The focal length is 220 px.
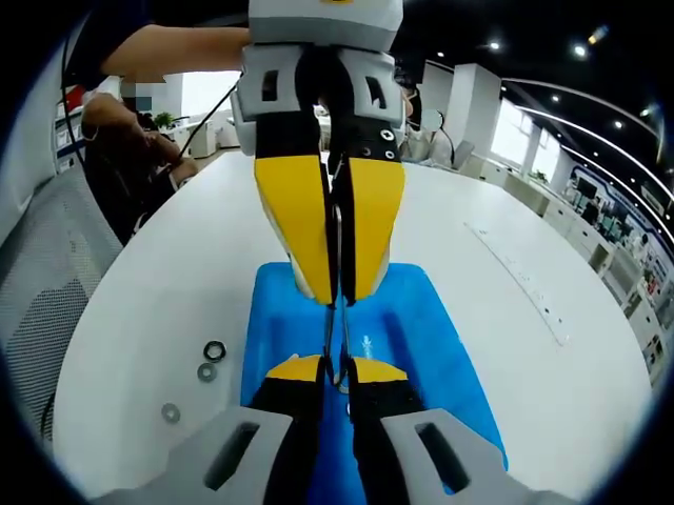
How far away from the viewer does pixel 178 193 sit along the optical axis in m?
0.35

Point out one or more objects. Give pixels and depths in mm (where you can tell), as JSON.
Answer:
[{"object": "white power strip", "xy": [521, 278], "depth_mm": 262}, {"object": "thin metal tweezers", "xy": [331, 309]}]

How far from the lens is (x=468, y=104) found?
2.67m

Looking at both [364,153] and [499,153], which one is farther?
[499,153]

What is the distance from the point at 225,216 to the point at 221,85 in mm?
4627

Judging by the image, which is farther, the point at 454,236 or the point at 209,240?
the point at 454,236

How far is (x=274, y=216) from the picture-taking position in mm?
62

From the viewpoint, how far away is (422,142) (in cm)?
200.4

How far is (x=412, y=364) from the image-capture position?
0.483 feet

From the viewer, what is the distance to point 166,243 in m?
0.23

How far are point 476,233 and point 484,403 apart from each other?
349mm

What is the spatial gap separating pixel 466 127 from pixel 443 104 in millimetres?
952

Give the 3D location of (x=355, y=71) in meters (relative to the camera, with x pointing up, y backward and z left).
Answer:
(0.090, -0.079, -0.008)

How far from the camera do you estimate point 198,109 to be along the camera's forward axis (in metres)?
3.05

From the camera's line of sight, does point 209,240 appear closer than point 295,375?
No

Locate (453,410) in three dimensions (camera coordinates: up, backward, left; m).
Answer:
(-0.093, -0.097, -0.069)

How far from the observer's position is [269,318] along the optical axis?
154 mm
